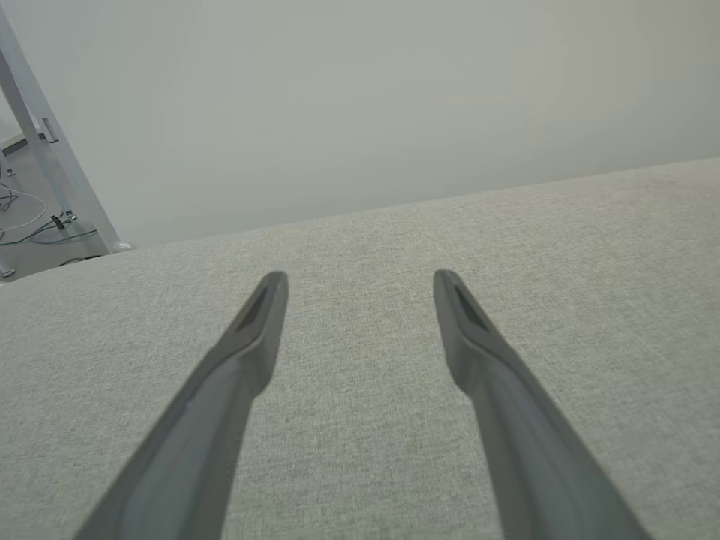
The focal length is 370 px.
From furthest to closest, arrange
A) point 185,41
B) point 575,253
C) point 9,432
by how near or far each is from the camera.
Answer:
1. point 185,41
2. point 575,253
3. point 9,432

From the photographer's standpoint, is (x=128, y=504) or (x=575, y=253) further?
(x=575, y=253)

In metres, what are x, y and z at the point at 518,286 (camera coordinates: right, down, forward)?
(0.102, 0.010, 0.238)

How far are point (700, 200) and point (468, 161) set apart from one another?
1.031ft

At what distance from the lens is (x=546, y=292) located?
231 mm

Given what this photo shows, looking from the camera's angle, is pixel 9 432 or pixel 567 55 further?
pixel 567 55

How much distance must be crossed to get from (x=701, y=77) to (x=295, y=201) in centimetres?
65.2

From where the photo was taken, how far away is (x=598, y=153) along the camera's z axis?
593 mm

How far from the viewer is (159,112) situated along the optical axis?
49.0 cm

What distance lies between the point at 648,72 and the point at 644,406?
0.582 metres

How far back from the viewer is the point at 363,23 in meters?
0.450

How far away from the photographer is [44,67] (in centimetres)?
44.0

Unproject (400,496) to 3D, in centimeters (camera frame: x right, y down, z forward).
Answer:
(1.6, 9.1, 14.9)

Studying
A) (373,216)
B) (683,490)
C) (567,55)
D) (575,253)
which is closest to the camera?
(683,490)

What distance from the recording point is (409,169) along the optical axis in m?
0.576

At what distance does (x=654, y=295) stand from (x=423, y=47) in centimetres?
41.2

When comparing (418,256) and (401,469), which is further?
(418,256)

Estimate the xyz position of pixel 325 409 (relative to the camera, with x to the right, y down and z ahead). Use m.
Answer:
(-0.017, 0.068, 0.182)

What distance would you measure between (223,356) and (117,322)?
0.233 metres

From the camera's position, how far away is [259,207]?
0.592 m

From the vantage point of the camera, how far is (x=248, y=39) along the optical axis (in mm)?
448

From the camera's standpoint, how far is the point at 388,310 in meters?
0.232

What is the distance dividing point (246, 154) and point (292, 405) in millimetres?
449
